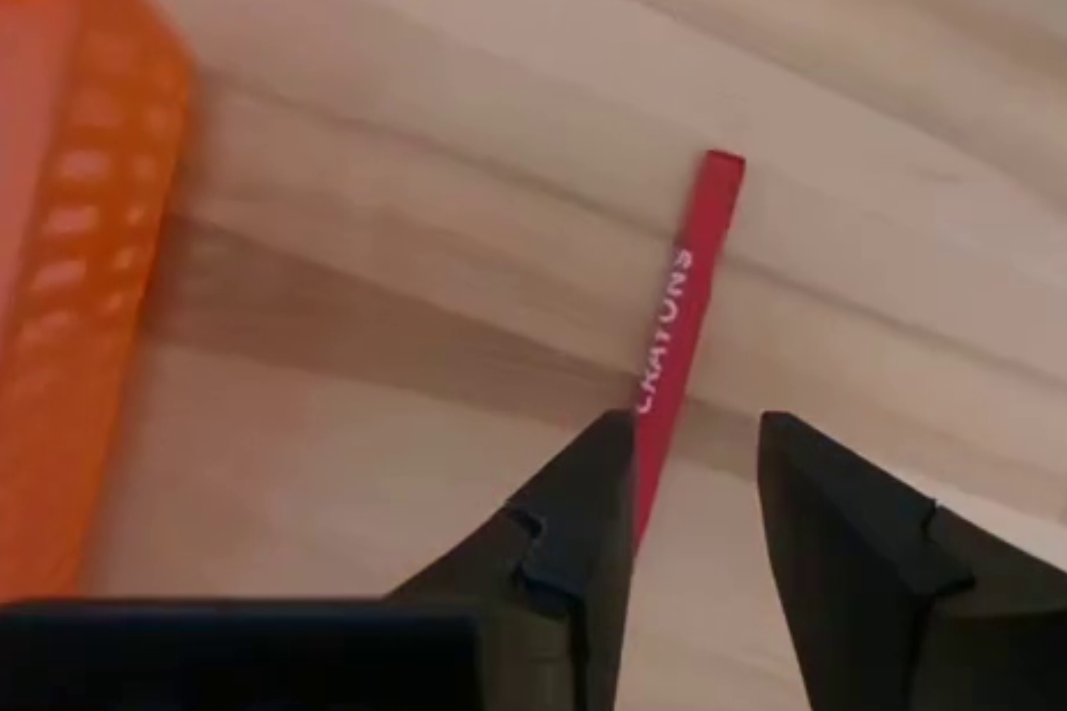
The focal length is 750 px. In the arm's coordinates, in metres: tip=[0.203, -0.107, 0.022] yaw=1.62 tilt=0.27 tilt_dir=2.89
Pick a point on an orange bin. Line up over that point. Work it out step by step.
Orange bin: pixel (5, 238)
Where the gripper would land: (676, 390)
Offset right in the image ≈ -0.085 m
Offset up in the image ≈ 0.029 m
Image right, in the arm's axes = (cos(yaw), sin(yaw)) = (cos(1.62), sin(1.62)) = (-0.049, 0.999)
Image up, in the arm's axes = (-sin(yaw), cos(yaw)) = (-0.999, -0.049)
Move = offset right × image right + offset up × image up = -0.085 × (-0.049, 0.999) + 0.029 × (-0.999, -0.049) = (-0.025, -0.086) m
New position = tip + move = (0.203, -0.107) + (-0.025, -0.086) = (0.178, -0.193) m
Length of the move = √((-0.025)² + (-0.086)²) = 0.090 m
Lined up before moving (within 0.02 m)? 0.090 ≥ 0.02, so no
